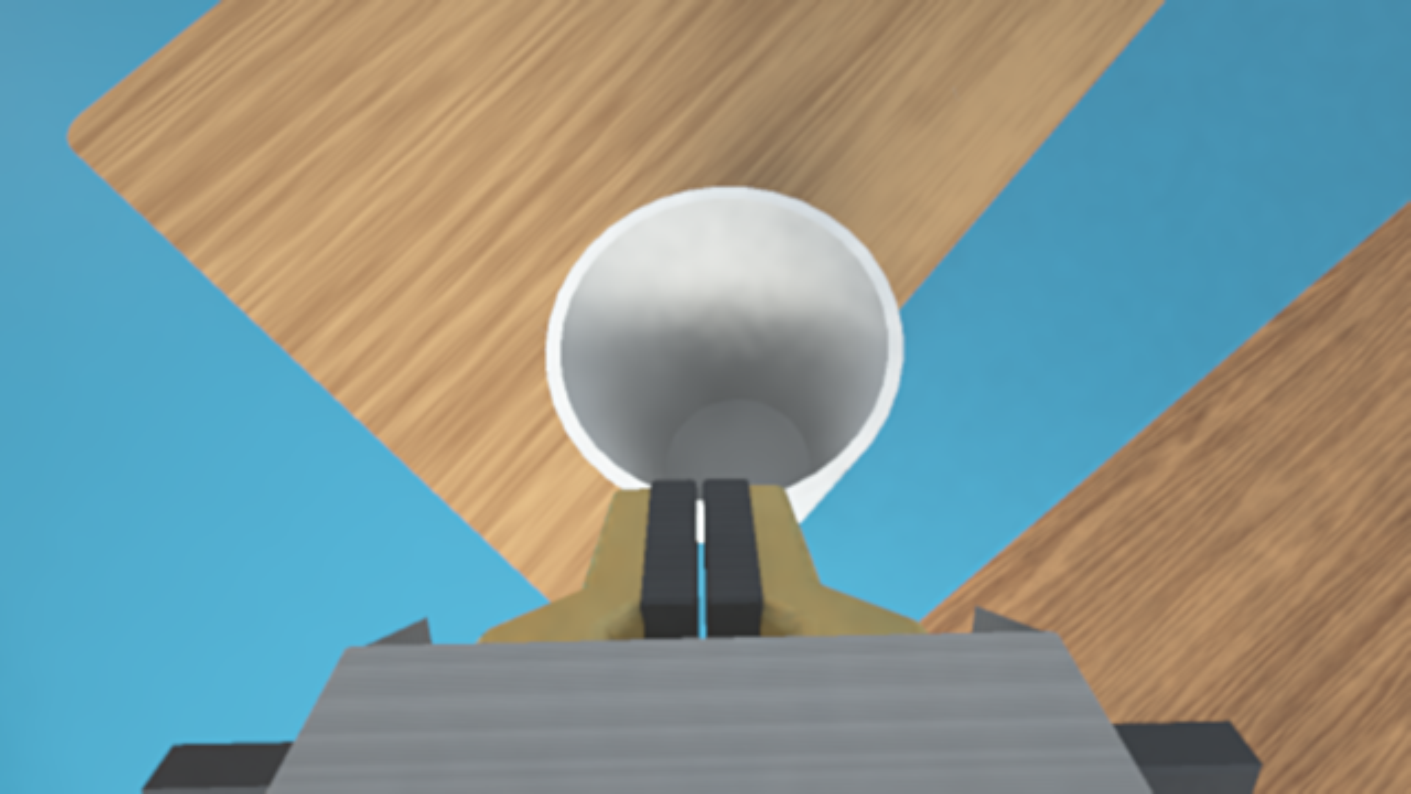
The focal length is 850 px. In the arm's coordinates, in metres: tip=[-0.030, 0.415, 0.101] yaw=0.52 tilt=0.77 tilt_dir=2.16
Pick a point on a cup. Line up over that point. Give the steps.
Cup: pixel (726, 345)
Spot straight below the gripper: (737, 635)
Gap right in the picture ≈ 0.001 m
Gap up in the picture ≈ 0.084 m
Picture right, in the arm's axes = (cos(yaw), sin(yaw)) = (cos(0.52), sin(0.52)) = (0.868, 0.497)
Picture up, in the arm's axes = (-sin(yaw), cos(yaw)) = (-0.497, 0.868)
Move = gap right · picture right + gap up · picture up = 0.001 · (0.868, 0.497) + 0.084 · (-0.497, 0.868) = (-0.041, 0.073) m
Goal = tip + move = (-0.030, 0.415) + (-0.041, 0.073) = (-0.071, 0.488) m
Length of the move = √((-0.041)² + 0.073²) = 0.084 m
Lined up before moving (within 0.02 m)? 0.084 ≥ 0.02, so no
